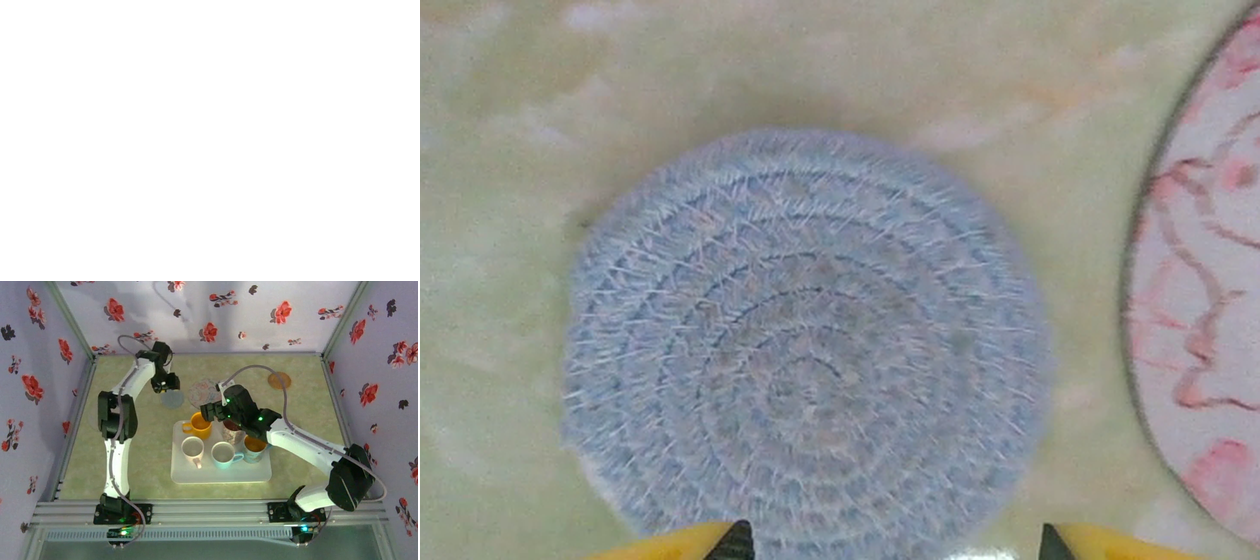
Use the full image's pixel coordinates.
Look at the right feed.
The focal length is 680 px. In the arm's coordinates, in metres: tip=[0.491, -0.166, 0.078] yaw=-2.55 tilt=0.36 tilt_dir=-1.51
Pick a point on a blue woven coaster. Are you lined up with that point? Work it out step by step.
Blue woven coaster: at (803, 354)
Going straight down, the gripper lands at: (847, 388)
Gap right in the picture ≈ -0.009 m
Gap up in the picture ≈ 0.008 m
Picture right, in the arm's axes = (cos(yaw), sin(yaw)) = (cos(-2.55), sin(-2.55)) = (-0.830, -0.558)
Picture up, in the arm's axes = (-sin(yaw), cos(yaw)) = (0.558, -0.830)
Move = gap right * picture right + gap up * picture up = -0.009 * (-0.830, -0.558) + 0.008 * (0.558, -0.830) = (0.012, -0.002) m
Target = tip + move = (0.491, -0.166) + (0.012, -0.002) = (0.503, -0.168) m
Distance to move = sqrt(0.012^2 + (-0.002)^2) = 0.012 m
Lined up (within 0.02 m)? 0.012 < 0.02, so yes
